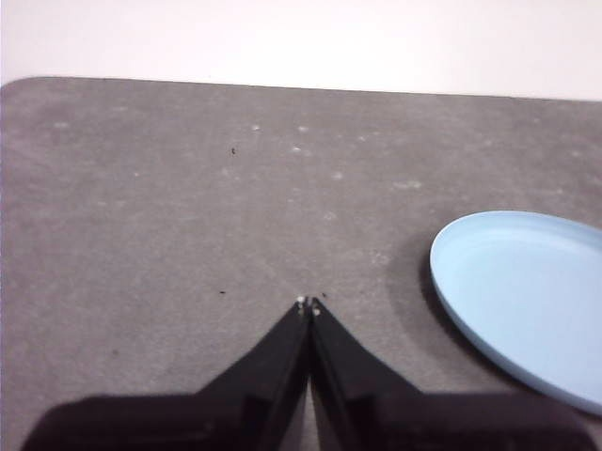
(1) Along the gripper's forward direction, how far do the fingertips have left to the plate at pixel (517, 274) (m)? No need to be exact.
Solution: 0.20 m.
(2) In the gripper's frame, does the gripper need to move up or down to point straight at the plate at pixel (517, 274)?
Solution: Down.
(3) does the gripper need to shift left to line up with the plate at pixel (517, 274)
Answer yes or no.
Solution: No.
